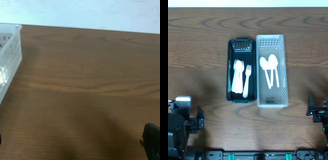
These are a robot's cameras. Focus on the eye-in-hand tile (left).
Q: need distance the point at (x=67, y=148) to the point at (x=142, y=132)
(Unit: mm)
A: In the real scene, the point at (x=67, y=148) and the point at (x=142, y=132) are separated by 134 mm, point to point.
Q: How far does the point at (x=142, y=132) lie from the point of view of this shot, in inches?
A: From where the picture was taken, the point at (x=142, y=132) is about 10.7 in away.
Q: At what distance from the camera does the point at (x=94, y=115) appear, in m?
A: Seen from the camera, the point at (x=94, y=115) lies at a depth of 0.289 m.
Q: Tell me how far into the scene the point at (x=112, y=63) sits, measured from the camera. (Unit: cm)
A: The point at (x=112, y=63) appears at a camera distance of 42.5 cm.
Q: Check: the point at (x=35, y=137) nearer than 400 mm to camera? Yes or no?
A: Yes.
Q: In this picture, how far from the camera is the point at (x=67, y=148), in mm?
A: Along the camera's viewing axis, the point at (x=67, y=148) is 236 mm out.
